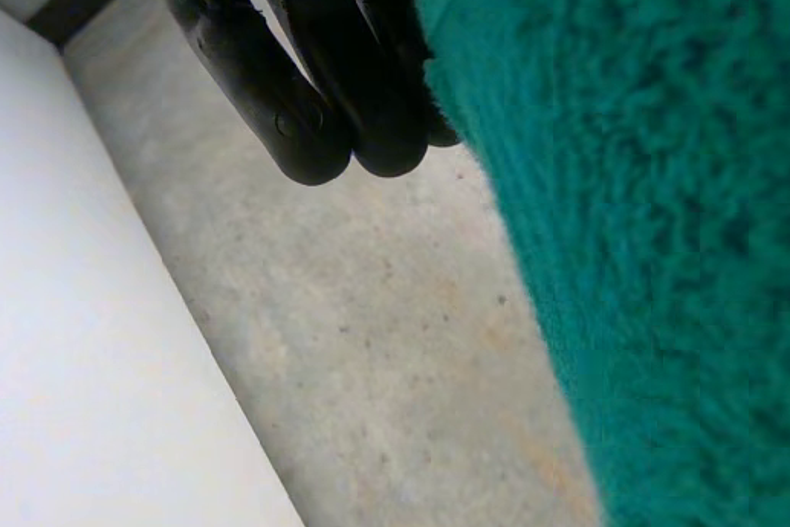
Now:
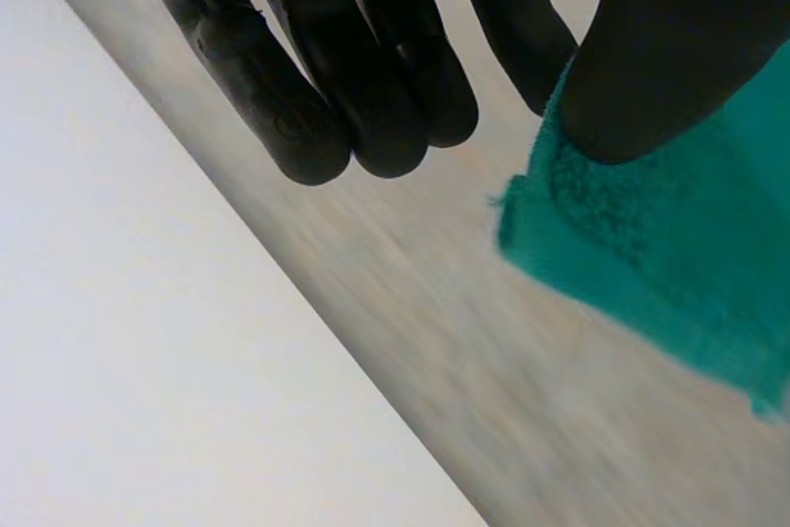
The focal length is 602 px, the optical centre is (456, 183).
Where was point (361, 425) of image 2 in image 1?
out of view
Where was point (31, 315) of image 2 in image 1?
out of view
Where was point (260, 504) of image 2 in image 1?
out of view
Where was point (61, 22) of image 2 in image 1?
[171, 314]
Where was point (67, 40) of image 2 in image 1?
[173, 333]
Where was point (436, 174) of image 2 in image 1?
[535, 514]
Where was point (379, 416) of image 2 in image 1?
out of view
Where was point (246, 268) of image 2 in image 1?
out of view
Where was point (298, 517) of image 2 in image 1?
out of view
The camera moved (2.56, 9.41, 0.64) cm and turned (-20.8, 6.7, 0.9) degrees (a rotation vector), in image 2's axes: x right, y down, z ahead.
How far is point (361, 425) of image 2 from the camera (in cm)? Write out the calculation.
Match in image 1: out of view, so can't triangulate
Depth ~ 58.0 cm
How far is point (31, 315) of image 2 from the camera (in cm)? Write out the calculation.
Match in image 1: out of view, so can't triangulate
Depth ~ 58.4 cm
